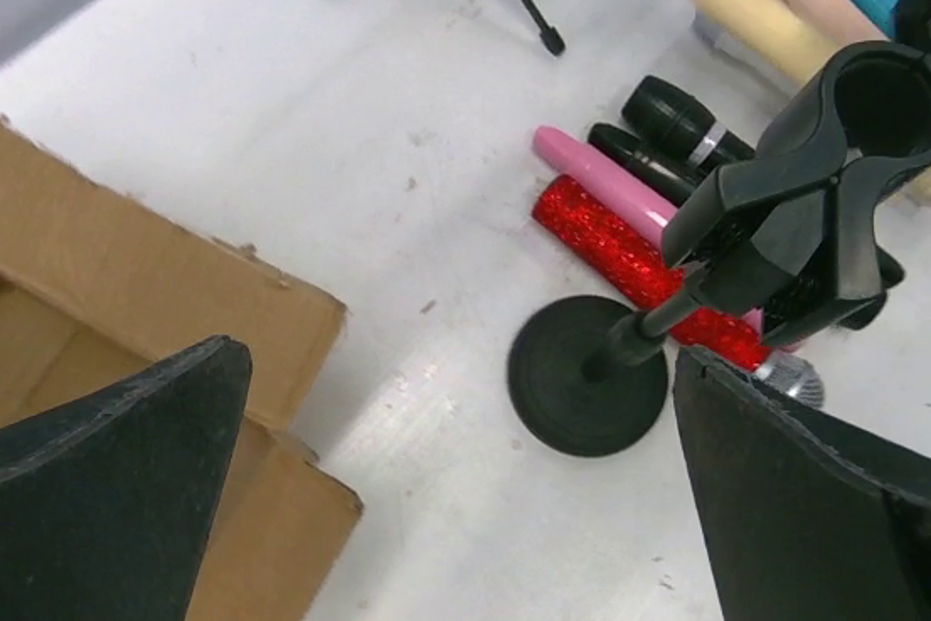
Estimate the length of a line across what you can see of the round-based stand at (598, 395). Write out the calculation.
Actual size ≈ 10.7 cm
Endpoints: (538, 311), (632, 442)
Size in pixels = √((632 − 538)² + (442 − 311)²) = 161 px
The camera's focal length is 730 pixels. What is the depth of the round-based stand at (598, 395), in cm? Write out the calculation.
Depth = focal length × actual size ÷ size in pixels = 730 × 10.7 ÷ 161 = 48.5 cm
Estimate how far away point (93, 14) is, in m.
0.552
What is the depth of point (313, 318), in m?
0.343
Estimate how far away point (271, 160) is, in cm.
53.0
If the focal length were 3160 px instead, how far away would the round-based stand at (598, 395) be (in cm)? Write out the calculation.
Depth = focal length × actual size ÷ size in pixels = 3160 × 10.7 ÷ 161 = 210.0 cm
